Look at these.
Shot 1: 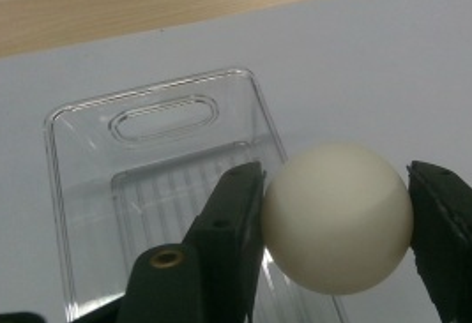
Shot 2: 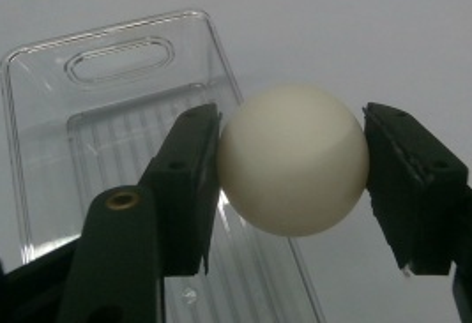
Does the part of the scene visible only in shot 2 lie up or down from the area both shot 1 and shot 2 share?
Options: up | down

down

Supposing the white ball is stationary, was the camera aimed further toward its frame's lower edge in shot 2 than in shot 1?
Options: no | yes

yes

